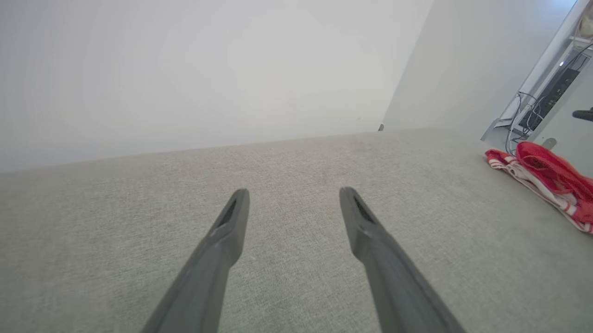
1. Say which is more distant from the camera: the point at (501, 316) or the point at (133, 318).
the point at (501, 316)
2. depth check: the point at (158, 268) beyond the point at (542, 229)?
no
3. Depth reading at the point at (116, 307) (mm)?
133 millimetres
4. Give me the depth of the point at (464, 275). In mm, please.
180 millimetres
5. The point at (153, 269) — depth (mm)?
153 millimetres
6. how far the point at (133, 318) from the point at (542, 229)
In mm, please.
395 millimetres
